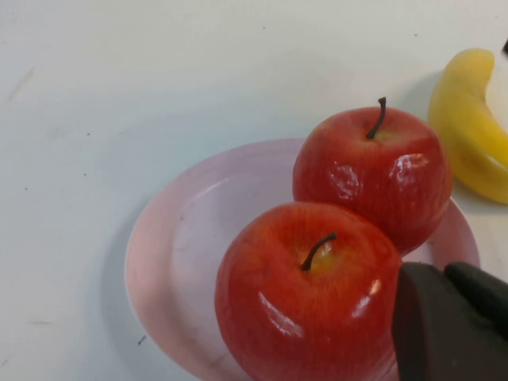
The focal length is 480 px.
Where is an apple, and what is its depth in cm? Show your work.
Pixel: (375, 163)
Opposite edges: (310, 133), (447, 204)
Size in pixels = √((447 - 310)² + (204 - 133)²) = 154 px
True size ≈ 7.5 cm
Depth = focal length × true size / size in pixels = 480 × 7.5 / 154 = 23.4 cm
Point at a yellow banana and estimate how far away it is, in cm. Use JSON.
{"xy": [473, 139], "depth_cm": 29.2}
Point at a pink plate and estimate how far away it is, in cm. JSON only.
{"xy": [184, 232], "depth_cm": 29.3}
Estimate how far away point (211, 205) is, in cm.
30.9
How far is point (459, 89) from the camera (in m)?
0.32
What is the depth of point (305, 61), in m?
0.45
